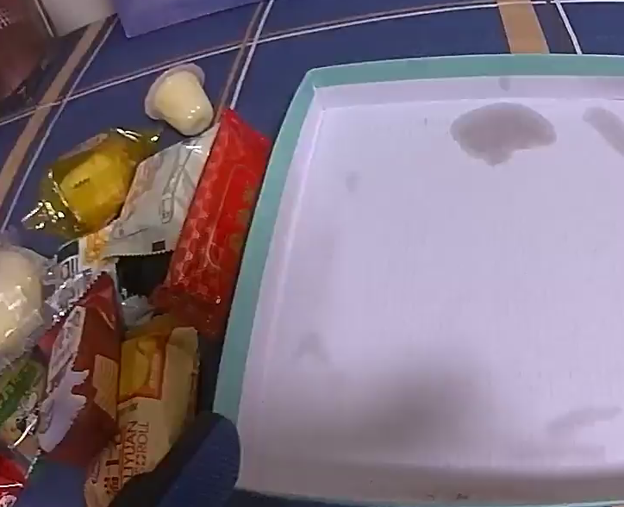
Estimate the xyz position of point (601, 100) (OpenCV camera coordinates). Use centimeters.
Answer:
(16.5, -9.3, 26.8)

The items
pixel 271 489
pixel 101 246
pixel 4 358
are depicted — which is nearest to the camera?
pixel 271 489

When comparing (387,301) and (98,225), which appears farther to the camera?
(98,225)

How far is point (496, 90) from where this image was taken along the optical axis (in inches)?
11.24

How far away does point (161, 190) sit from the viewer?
264mm

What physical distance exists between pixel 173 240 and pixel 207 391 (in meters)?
0.073

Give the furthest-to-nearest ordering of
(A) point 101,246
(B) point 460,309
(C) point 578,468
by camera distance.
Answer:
(A) point 101,246 → (B) point 460,309 → (C) point 578,468

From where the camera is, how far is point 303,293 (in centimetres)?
25.5

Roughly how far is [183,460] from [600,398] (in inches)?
6.68

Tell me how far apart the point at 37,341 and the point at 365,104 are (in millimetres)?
235

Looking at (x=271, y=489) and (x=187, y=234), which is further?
(x=187, y=234)

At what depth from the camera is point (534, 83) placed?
0.275 meters

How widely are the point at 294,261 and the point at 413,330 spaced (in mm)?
72

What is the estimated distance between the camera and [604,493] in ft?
0.541

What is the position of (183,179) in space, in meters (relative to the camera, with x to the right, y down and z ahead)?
(-0.067, -0.037, 0.264)

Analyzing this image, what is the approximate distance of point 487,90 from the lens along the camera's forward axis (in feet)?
0.942

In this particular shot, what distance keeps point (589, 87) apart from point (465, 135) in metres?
0.081

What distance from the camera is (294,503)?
204mm

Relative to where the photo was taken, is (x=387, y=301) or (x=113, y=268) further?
(x=113, y=268)

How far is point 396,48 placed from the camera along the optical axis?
13.77 inches

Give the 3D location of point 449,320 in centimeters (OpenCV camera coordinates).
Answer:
(6.0, 2.9, 22.5)

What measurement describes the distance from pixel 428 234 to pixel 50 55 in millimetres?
513

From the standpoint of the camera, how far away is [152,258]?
26.2 centimetres
